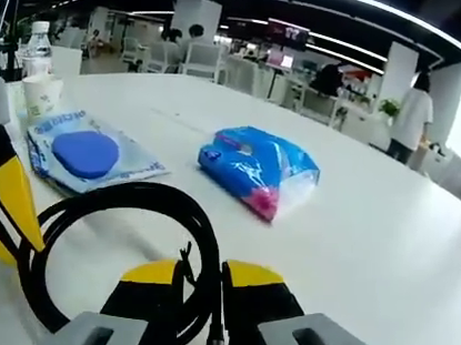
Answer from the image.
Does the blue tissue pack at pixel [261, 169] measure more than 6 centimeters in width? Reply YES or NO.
YES.
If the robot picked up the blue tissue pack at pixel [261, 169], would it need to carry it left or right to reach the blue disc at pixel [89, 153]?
Left.
